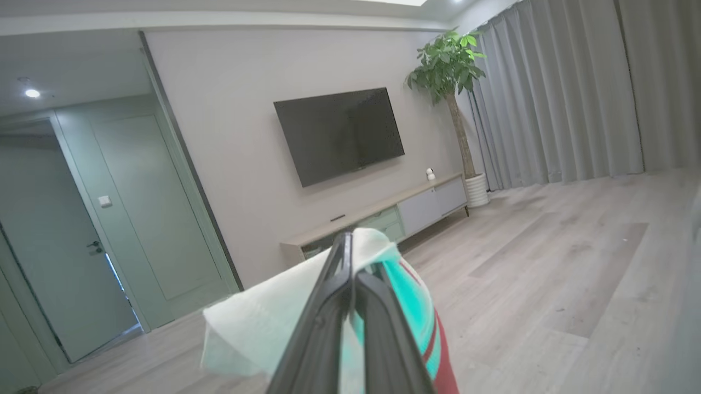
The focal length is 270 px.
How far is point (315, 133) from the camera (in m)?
2.383
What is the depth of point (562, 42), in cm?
267.7
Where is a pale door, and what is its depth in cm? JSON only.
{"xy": [61, 247], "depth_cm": 235.4}
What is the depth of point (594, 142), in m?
2.767
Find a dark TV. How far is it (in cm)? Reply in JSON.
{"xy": [339, 134], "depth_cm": 251.5}
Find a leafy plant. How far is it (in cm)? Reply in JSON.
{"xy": [446, 61], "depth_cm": 286.0}
